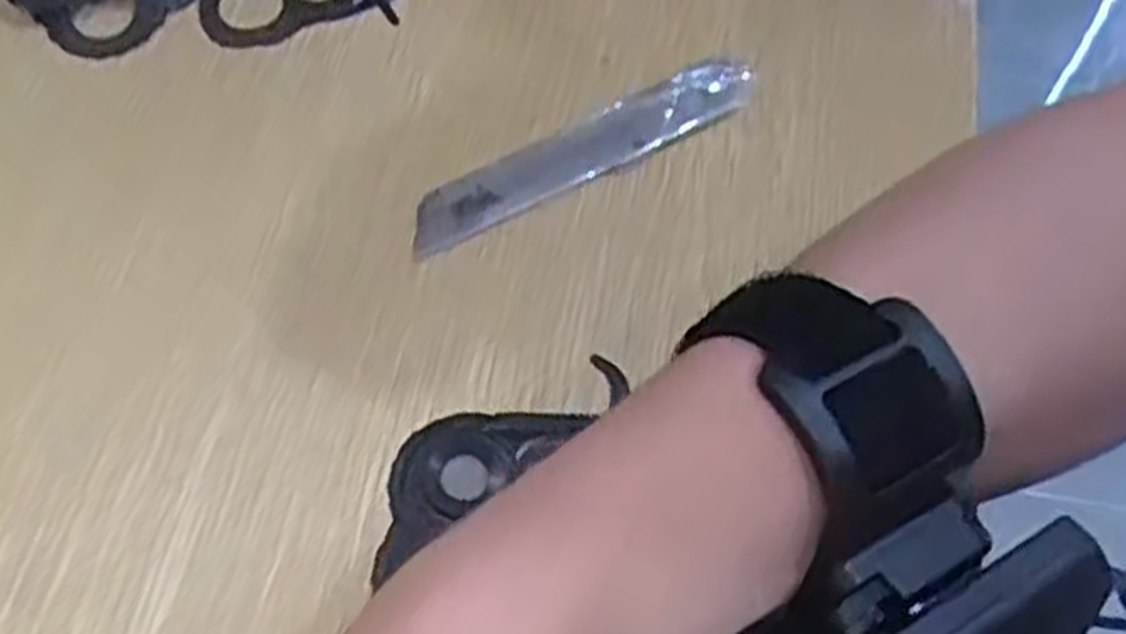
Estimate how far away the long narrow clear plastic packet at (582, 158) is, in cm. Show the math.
Endpoints: (415, 233), (751, 70)
Actual size ≈ 10.3 cm
Size in pixels = √((751 - 415)² + (233 - 70)²) = 373 px
Focal length ≈ 1100 px
Depth = focal length × actual size / size in pixels = 1100 × 10.3 / 373 = 30.4 cm
